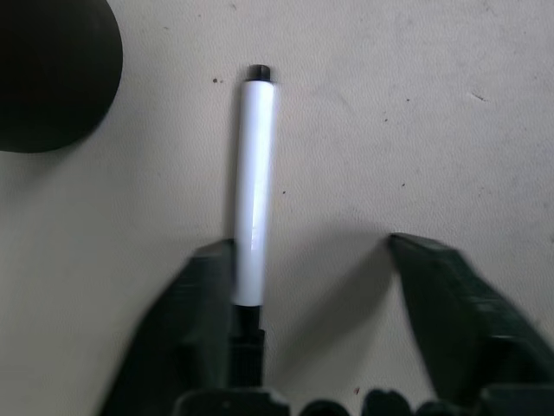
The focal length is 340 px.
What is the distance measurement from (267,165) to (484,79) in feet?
0.246

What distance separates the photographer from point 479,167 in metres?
0.110

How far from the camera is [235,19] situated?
108mm

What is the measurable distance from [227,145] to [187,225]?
29 millimetres

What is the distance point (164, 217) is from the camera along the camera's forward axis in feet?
0.365

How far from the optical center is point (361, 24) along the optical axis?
0.107 metres

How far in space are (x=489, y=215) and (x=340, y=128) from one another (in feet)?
0.185

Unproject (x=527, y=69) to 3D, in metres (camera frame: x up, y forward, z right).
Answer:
(0.045, 0.108, 0.080)

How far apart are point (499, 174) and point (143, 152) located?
11.6 centimetres

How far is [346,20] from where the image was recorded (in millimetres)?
107

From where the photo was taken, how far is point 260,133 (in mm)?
103

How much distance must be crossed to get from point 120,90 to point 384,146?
8.8 centimetres

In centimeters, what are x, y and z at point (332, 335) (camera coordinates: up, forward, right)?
(-4.1, 11.0, 1.8)

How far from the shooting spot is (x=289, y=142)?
0.355 feet

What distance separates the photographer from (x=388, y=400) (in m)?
0.062

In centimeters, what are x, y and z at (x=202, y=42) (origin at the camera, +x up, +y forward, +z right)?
(5.4, 10.9, -2.4)

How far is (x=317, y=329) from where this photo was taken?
11.0cm

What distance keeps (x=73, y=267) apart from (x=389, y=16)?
0.131m
